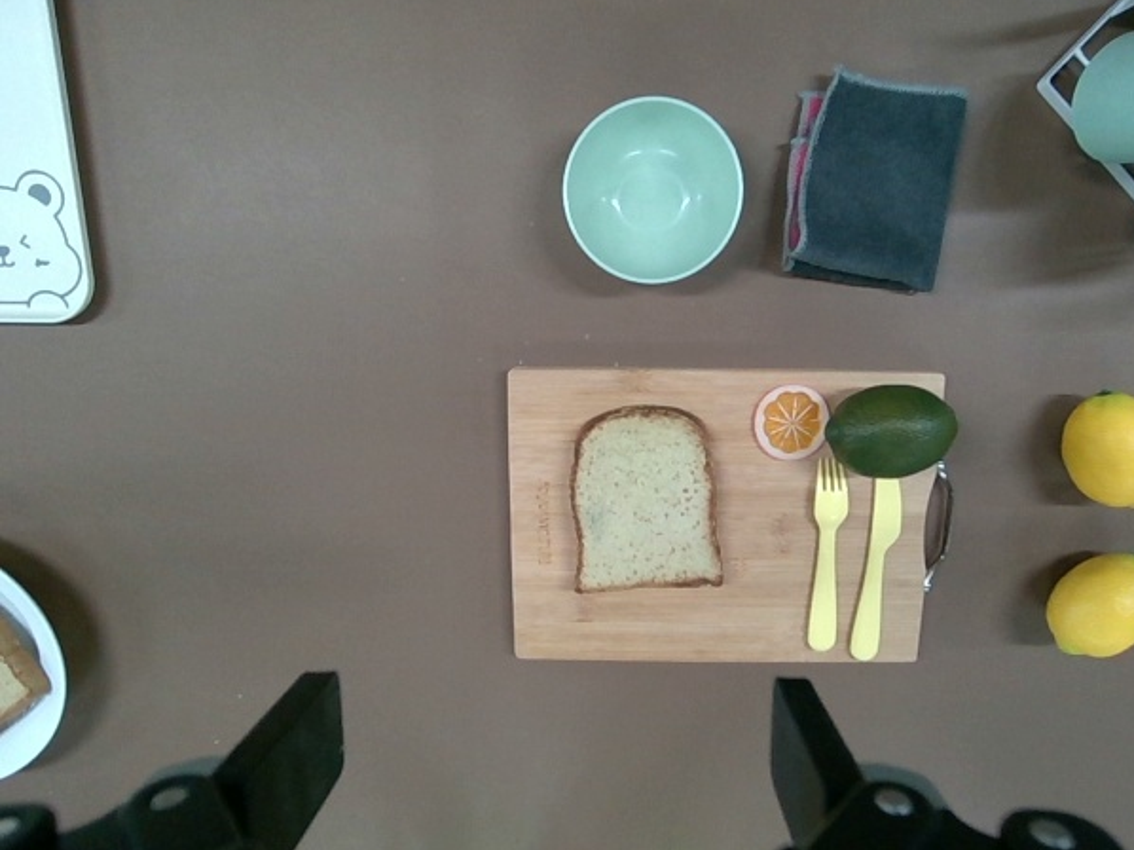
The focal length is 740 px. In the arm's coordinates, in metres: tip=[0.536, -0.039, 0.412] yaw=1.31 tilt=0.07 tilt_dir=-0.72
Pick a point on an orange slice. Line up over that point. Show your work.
Orange slice: pixel (793, 414)
Spot straight below the gripper: (607, 414)
Gap right in the picture ≈ 0.140 m
Gap up in the picture ≈ -0.001 m
Picture right, in the arm's axes = (cos(yaw), sin(yaw)) = (cos(1.31), sin(1.31)) = (0.258, 0.966)
Picture up, in the arm's axes = (-sin(yaw), cos(yaw)) = (-0.966, 0.258)
Move = gap right * picture right + gap up * picture up = 0.140 * (0.258, 0.966) + (-0.001) * (-0.966, 0.258) = (0.037, 0.135) m
New position = tip + move = (0.536, -0.039) + (0.037, 0.135) = (0.573, 0.096) m
Distance to move = sqrt(0.037^2 + 0.135^2) = 0.140 m
Lined up to begin with (within 0.02 m)? 0.140 >= 0.02, so no
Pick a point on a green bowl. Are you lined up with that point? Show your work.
Green bowl: pixel (651, 169)
Spot straight below the gripper: (607, 414)
Gap right in the picture ≈ 0.034 m
Gap up in the picture ≈ 0.177 m
Picture right, in the arm's axes = (cos(yaw), sin(yaw)) = (cos(1.31), sin(1.31)) = (0.258, 0.966)
Picture up, in the arm's axes = (-sin(yaw), cos(yaw)) = (-0.966, 0.258)
Move = gap right * picture right + gap up * picture up = 0.034 * (0.258, 0.966) + 0.177 * (-0.966, 0.258) = (-0.162, 0.079) m
New position = tip + move = (0.536, -0.039) + (-0.162, 0.079) = (0.374, 0.040) m
Distance to move = sqrt((-0.162)^2 + 0.079^2) = 0.180 m
Lined up (within 0.02 m)? 0.180 >= 0.02, so no
